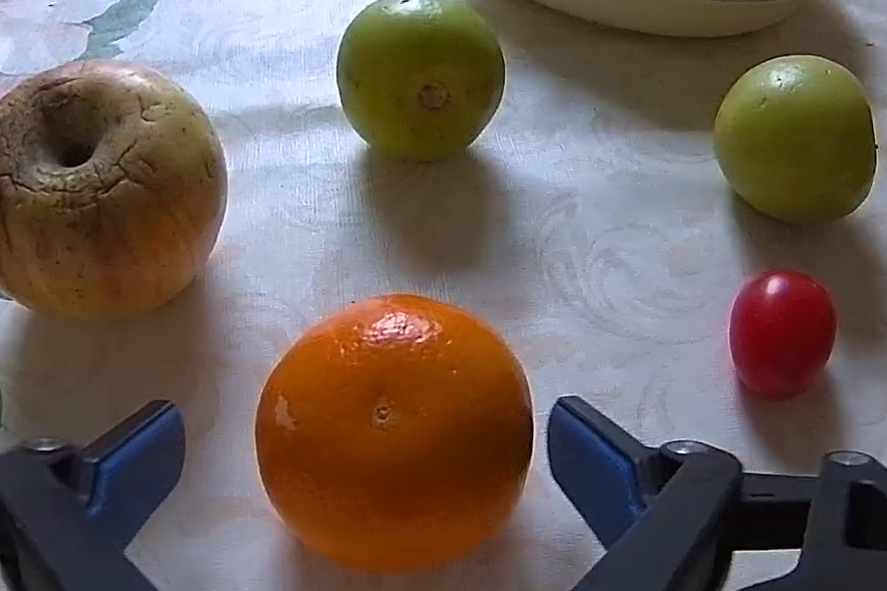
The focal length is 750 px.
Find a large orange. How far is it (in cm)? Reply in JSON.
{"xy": [392, 421], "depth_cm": 13.0}
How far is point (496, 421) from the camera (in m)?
0.134
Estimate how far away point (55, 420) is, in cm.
17.7
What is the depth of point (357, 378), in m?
0.135
